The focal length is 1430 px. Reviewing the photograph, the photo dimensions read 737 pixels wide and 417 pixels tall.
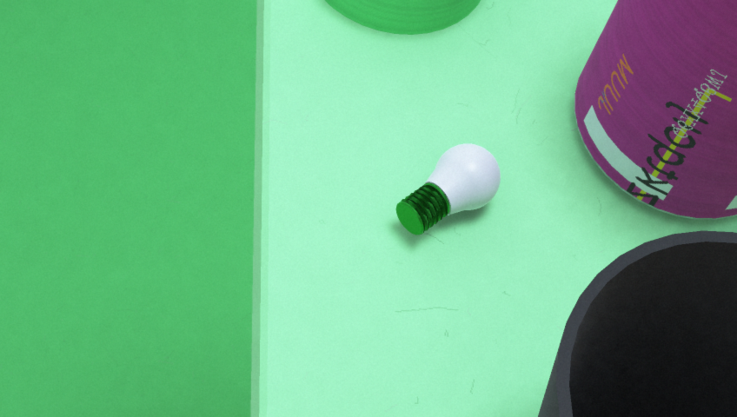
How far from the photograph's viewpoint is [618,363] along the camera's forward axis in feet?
1.242

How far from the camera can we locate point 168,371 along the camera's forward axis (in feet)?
4.273

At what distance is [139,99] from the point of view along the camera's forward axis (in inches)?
56.89

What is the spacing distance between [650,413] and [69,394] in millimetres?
947

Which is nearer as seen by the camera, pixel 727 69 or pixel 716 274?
pixel 716 274

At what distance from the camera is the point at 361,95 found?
1.502 ft

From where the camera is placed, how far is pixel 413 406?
0.406 m

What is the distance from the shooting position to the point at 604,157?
0.449 meters

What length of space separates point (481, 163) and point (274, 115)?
69 mm

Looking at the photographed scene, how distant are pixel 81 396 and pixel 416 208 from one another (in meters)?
0.912

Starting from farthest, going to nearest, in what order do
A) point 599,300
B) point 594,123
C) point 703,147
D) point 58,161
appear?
point 58,161, point 594,123, point 703,147, point 599,300

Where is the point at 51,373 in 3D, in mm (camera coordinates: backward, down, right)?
(-1282, 149, -285)

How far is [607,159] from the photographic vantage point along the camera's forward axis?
0.448 meters

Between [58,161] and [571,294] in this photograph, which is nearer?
[571,294]

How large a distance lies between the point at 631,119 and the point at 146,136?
1.041 meters

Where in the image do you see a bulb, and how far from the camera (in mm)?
(451,188), 426 mm

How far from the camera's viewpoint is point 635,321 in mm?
362

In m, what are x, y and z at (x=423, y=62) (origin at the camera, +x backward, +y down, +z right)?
(-0.469, -0.048, 0.018)
